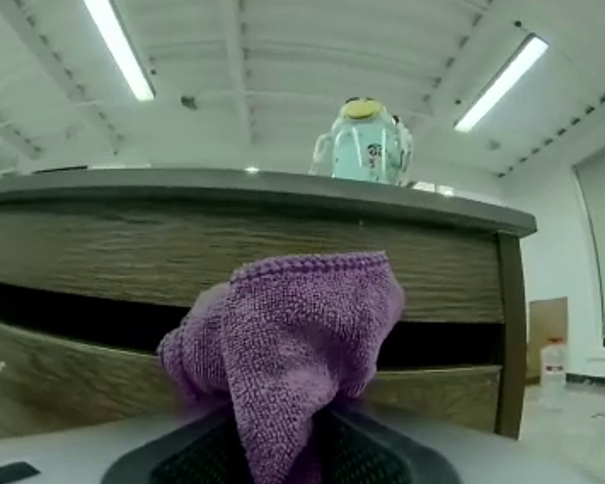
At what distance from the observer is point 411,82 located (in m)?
2.28

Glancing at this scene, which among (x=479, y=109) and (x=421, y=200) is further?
(x=479, y=109)

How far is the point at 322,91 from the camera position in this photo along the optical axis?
2487mm

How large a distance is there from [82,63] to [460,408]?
3416 millimetres

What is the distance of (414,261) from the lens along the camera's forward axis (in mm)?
127

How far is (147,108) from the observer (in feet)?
8.46

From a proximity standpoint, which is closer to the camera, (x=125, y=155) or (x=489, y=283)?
(x=489, y=283)

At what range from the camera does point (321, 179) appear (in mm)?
125

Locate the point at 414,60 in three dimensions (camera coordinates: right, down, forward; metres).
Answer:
(1.021, -1.644, 2.034)

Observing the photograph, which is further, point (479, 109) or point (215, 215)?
point (479, 109)

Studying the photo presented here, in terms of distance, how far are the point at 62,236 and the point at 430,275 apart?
0.20 m

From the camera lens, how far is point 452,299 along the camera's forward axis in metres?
0.12

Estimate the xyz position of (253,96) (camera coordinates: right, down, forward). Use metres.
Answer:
(-0.497, -1.544, 2.540)

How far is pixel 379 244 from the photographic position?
0.13 meters

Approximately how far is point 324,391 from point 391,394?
0.161ft

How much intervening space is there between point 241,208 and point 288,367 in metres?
0.08

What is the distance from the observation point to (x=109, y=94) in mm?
2284

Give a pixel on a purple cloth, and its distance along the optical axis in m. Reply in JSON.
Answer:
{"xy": [292, 326], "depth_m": 0.082}
